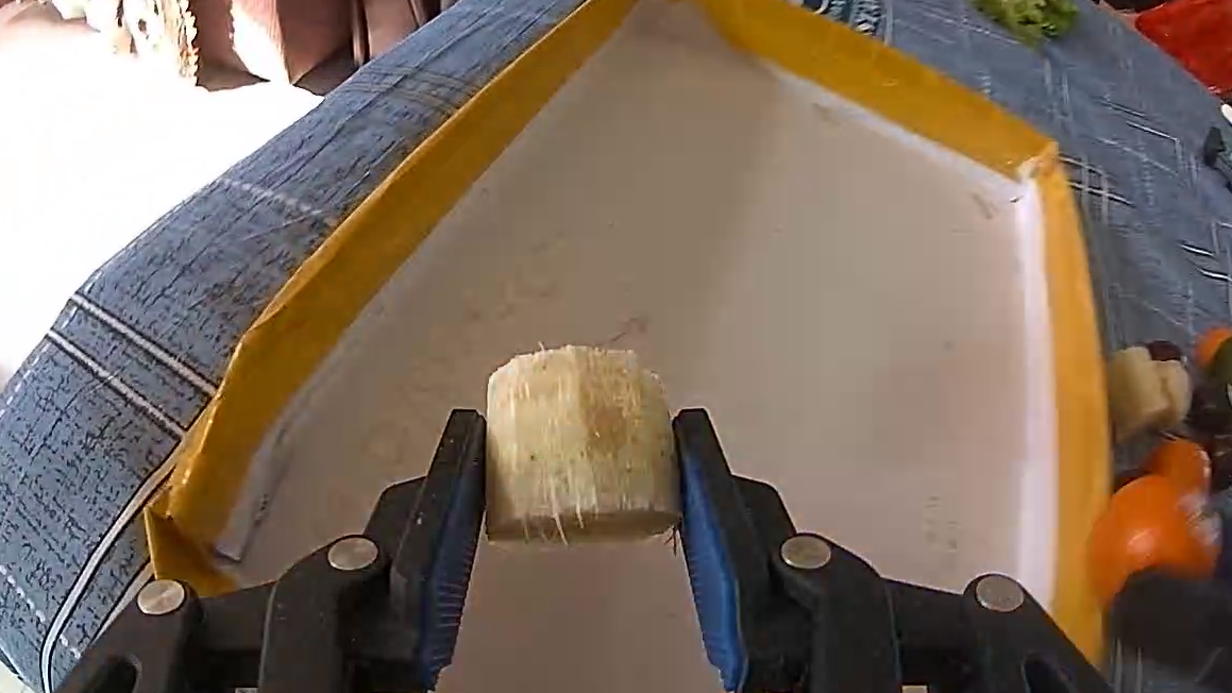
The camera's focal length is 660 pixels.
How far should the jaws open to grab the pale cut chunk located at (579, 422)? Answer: 3.1 cm
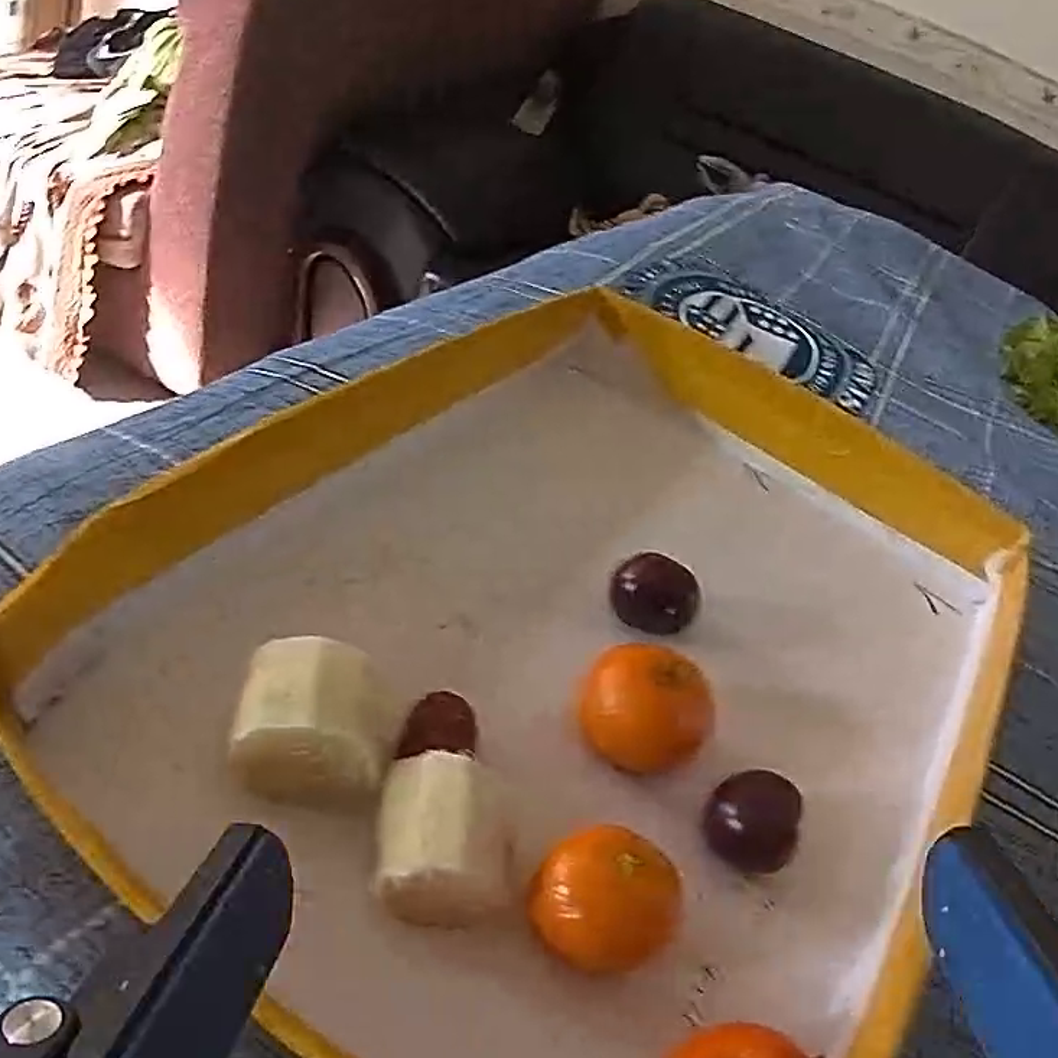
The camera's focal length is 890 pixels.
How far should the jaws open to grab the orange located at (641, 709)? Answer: 3.7 cm
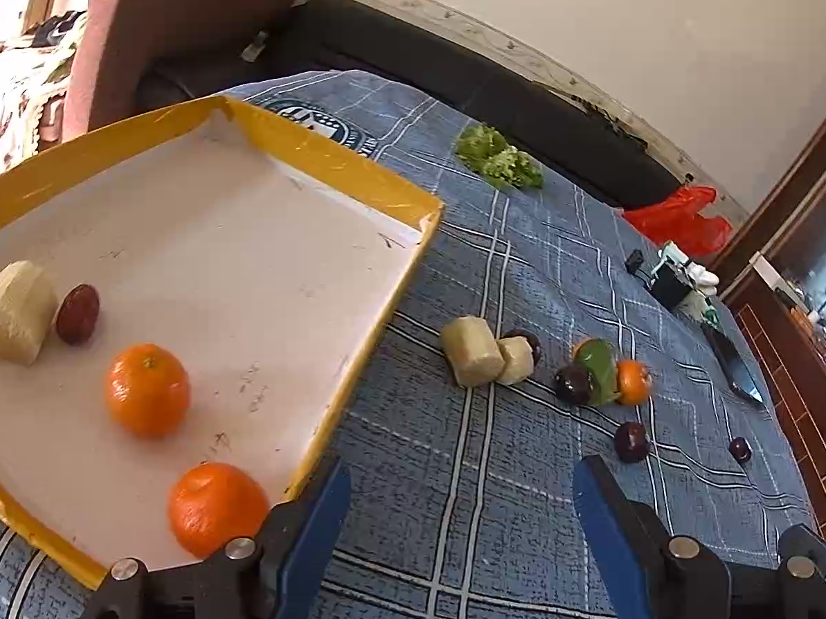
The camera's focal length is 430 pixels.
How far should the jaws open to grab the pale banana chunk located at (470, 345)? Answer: 2.9 cm
